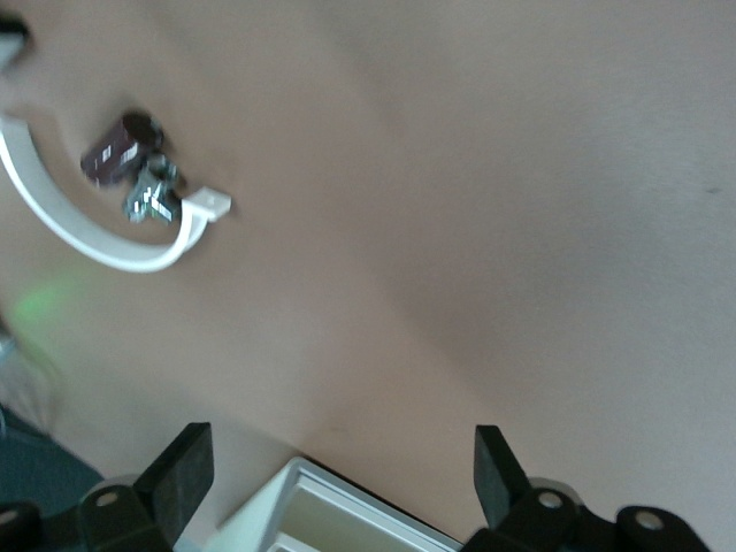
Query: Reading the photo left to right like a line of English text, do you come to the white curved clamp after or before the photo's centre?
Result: before
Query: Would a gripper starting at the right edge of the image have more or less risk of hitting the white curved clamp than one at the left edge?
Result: less
